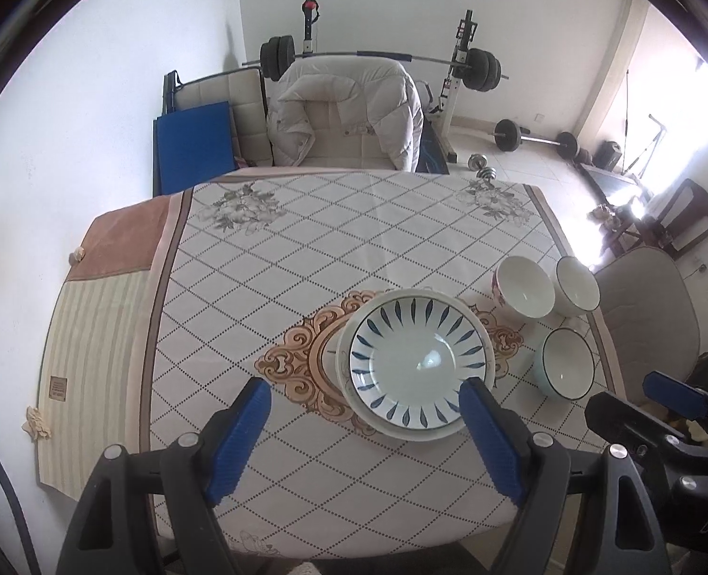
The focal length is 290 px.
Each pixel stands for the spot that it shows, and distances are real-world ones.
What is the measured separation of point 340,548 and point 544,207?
77.5 centimetres

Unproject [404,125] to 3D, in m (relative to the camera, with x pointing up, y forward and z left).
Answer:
(0.590, 0.925, -0.177)

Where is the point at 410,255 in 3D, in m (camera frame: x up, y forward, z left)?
(0.055, 0.479, -0.095)

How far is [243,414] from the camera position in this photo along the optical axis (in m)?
0.091

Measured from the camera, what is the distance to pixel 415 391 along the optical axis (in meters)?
0.342

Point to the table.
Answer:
(290, 226)

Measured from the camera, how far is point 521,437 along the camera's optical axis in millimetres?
71

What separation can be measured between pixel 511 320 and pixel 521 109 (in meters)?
2.521

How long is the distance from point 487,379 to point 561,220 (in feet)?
6.180

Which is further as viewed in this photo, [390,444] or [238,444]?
[390,444]

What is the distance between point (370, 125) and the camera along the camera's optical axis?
95.8cm

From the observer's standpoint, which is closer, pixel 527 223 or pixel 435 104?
pixel 527 223

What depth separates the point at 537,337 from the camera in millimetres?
406

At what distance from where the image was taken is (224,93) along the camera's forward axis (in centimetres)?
83.3

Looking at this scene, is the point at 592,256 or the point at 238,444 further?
the point at 592,256

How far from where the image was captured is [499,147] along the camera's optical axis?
77.96 inches

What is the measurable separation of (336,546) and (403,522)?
9.1 cm

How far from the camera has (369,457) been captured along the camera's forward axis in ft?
1.048
